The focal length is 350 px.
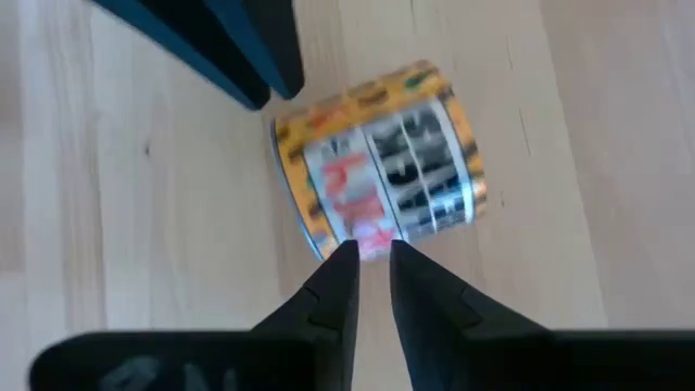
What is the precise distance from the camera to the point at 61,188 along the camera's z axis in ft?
0.63

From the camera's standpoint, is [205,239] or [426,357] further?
[205,239]

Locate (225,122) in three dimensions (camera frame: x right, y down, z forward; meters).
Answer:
(-0.062, -0.037, 0.181)

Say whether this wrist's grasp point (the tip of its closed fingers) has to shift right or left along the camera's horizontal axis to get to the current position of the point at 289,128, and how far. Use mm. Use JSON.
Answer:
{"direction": "left", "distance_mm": 29}

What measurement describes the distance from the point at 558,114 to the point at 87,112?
24.4 centimetres

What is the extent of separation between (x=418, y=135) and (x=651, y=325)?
0.430ft

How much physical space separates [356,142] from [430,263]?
1.73 inches

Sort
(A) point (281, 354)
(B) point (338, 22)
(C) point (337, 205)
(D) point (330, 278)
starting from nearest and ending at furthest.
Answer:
(A) point (281, 354) → (D) point (330, 278) → (C) point (337, 205) → (B) point (338, 22)

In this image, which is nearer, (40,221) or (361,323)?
(361,323)

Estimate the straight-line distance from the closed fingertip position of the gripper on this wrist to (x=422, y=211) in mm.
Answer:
19

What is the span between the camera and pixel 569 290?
14.9cm

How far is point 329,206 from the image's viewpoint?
10.9cm

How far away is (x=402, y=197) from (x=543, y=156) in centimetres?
8.7

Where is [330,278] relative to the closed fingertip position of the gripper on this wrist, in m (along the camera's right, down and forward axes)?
(-0.014, -0.001, -0.035)

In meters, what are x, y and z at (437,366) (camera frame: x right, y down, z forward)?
(0.020, 0.037, 0.075)

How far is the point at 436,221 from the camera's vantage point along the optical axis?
11.5 centimetres

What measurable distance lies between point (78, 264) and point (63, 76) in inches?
4.24

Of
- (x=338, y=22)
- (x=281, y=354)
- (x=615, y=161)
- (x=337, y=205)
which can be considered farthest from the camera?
(x=338, y=22)

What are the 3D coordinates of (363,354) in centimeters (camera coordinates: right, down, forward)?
(0.8, 7.3, 15.9)

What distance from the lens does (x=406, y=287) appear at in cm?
8.5

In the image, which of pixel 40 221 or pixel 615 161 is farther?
pixel 40 221

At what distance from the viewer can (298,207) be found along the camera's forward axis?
0.11m

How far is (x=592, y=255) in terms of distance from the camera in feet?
0.49

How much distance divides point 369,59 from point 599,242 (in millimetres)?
132

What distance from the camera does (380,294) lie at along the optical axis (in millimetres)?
161

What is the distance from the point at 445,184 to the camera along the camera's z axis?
0.11m

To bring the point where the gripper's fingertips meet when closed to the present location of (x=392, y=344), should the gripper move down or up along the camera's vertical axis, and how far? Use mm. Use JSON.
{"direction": "down", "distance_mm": 50}
